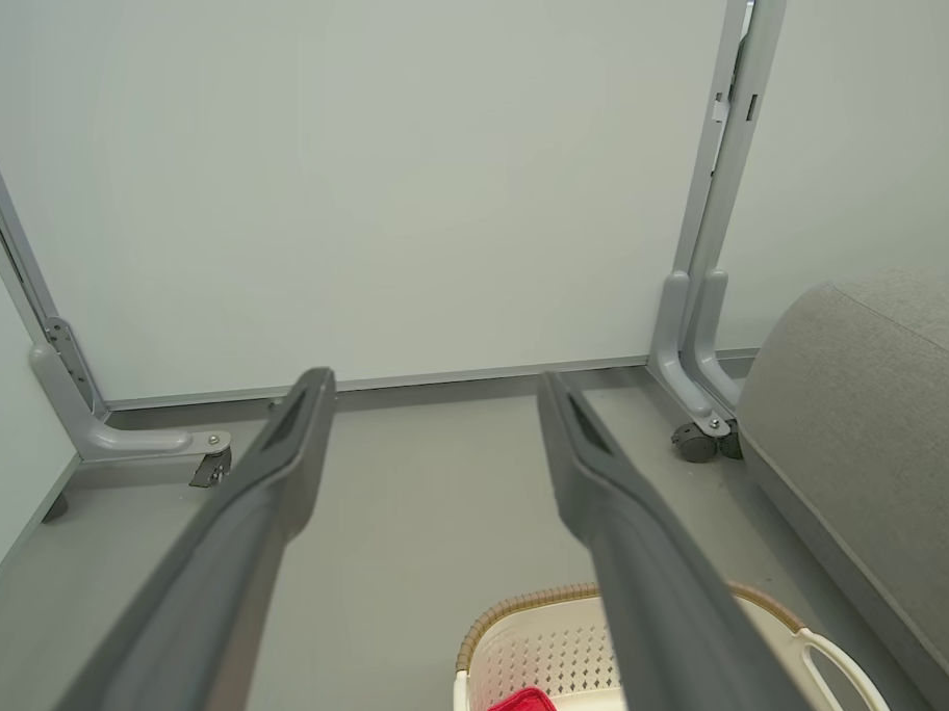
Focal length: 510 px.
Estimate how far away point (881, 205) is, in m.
0.80
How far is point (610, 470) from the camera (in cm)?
8.1
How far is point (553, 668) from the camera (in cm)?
48.6
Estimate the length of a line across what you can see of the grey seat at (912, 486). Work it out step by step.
Real size ≈ 39.8 cm
Endpoints: (912, 273), (912, 677)
Apparent size = 677 - 273 = 404 px
